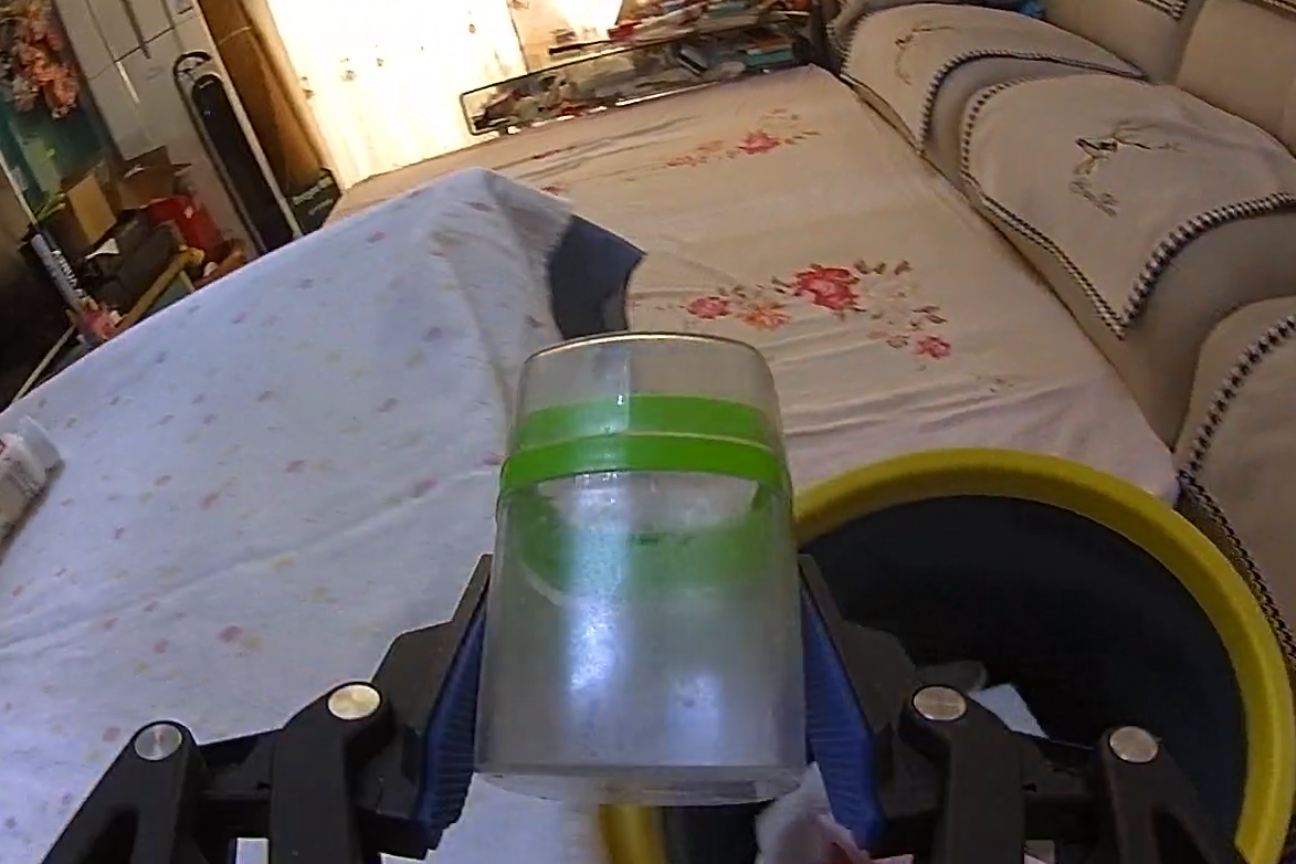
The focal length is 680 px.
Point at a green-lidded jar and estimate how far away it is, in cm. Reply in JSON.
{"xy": [641, 673], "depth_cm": 8.4}
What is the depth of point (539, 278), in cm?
42.5
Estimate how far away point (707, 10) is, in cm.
216.6
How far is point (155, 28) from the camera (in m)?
1.742
